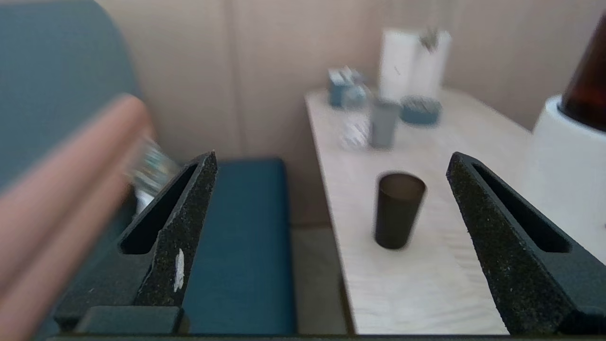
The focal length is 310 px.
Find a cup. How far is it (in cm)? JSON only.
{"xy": [399, 208], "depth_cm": 45.5}
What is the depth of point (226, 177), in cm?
118.6
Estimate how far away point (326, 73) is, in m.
1.212
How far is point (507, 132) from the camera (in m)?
0.896
